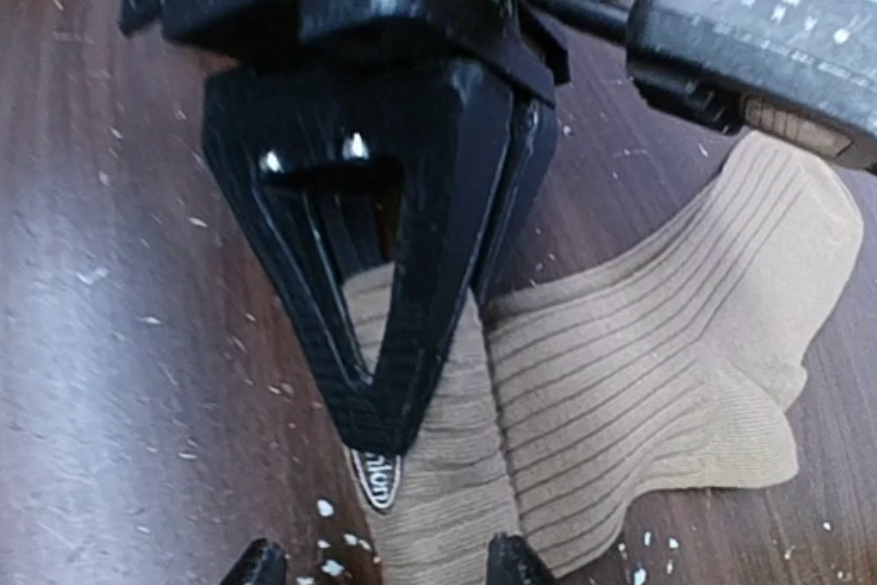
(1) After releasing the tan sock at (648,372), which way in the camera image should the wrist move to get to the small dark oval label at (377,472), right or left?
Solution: Left.
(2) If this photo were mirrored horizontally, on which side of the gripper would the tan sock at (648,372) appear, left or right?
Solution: Left.
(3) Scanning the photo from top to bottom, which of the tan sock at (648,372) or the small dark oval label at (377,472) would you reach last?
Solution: The small dark oval label.
